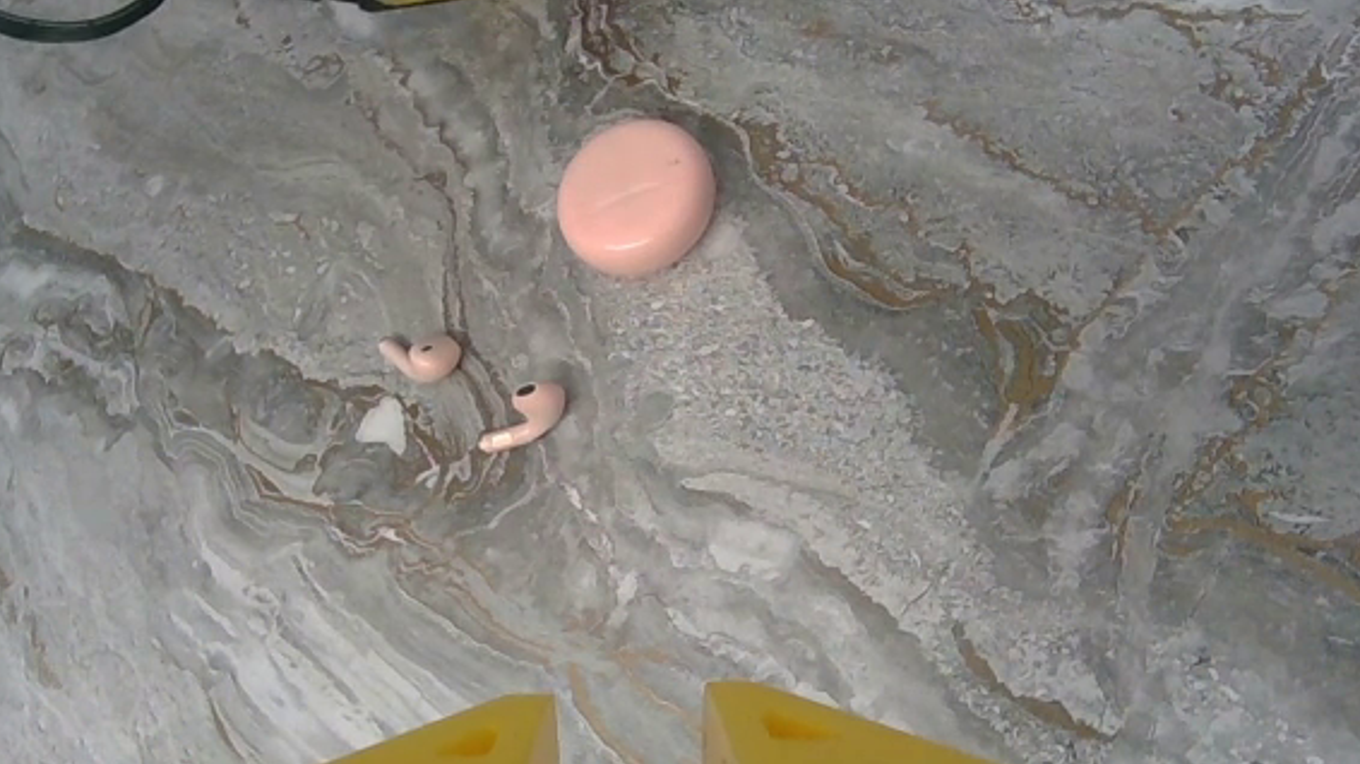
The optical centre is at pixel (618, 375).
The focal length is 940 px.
### Relative to the camera, what is the 3D location of the pink disc? Give three values in meters along the axes x right, y down, z forward.
[0.005, -0.053, 0.276]

